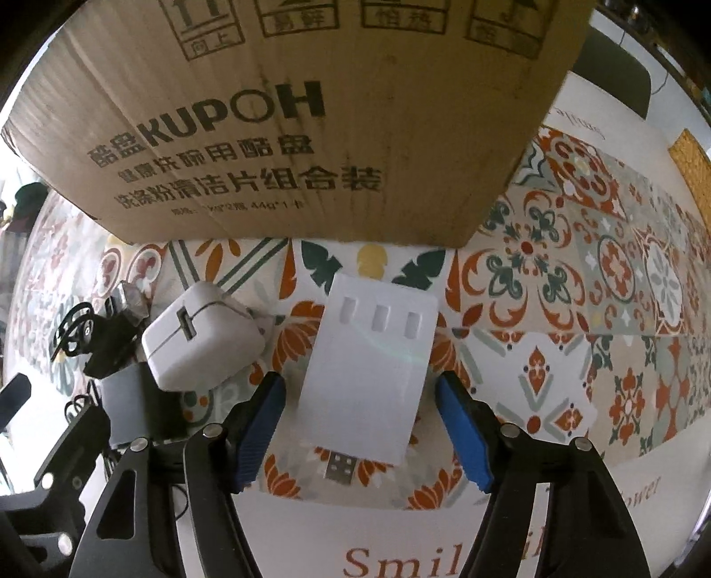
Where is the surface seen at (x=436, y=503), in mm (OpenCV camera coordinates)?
(38, 97, 105)

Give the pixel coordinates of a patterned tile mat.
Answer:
(600,311)

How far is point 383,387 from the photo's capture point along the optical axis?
10.7 cm

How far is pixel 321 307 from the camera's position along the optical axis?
0.440 feet

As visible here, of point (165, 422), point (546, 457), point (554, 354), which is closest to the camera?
point (546, 457)

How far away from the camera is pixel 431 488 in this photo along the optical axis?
0.354 ft

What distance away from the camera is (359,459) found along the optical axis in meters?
0.114

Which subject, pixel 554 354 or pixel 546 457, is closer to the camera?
pixel 546 457

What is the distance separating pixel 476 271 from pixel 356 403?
9.1cm

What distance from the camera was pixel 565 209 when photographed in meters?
0.147

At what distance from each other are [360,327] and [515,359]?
82 mm

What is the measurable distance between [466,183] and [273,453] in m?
0.144

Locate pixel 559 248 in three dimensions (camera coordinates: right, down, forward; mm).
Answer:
(128, -37, 139)

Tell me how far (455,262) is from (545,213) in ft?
0.273

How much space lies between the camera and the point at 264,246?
0.474ft

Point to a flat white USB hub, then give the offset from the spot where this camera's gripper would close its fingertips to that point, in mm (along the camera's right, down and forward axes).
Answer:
[369,369], offset (3, -11, -20)

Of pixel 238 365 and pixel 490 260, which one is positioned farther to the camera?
pixel 490 260

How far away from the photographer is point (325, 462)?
114 millimetres

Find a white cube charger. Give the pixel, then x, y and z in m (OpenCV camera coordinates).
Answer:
[200,338], at (-0.057, 0.012, 0.087)

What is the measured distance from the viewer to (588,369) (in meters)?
0.118
